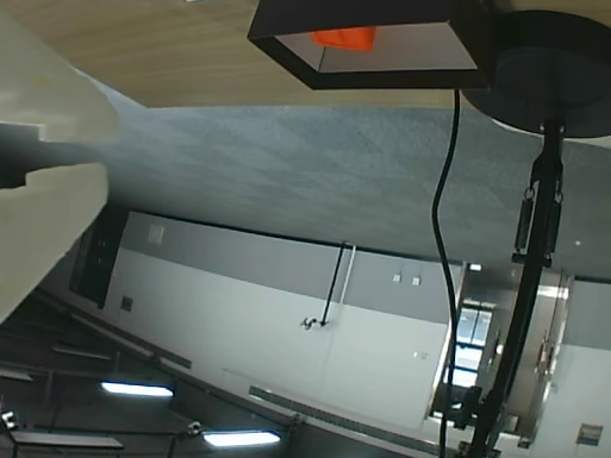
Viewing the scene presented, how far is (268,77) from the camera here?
23.15 inches

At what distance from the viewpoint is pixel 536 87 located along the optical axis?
0.381 metres

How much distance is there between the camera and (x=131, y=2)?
0.479 meters

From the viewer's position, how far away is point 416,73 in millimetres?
379

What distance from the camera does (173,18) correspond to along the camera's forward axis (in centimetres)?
49.7

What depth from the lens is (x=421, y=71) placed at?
1.239 feet

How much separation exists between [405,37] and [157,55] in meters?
0.334

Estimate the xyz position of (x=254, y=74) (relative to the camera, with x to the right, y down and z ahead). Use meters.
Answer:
(-0.057, -0.173, 0.590)

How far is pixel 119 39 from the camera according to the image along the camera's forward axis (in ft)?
1.875

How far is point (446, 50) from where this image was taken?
36.6cm

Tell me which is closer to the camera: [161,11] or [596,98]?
[596,98]

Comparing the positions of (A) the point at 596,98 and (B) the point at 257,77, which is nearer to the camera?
(A) the point at 596,98

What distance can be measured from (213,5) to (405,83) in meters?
0.197

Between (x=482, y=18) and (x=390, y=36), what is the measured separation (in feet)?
0.318

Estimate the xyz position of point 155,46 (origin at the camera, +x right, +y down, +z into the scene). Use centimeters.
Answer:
(-17.0, -20.5, 57.3)

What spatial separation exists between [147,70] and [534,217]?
1.652ft

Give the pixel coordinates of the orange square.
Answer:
(345,37)
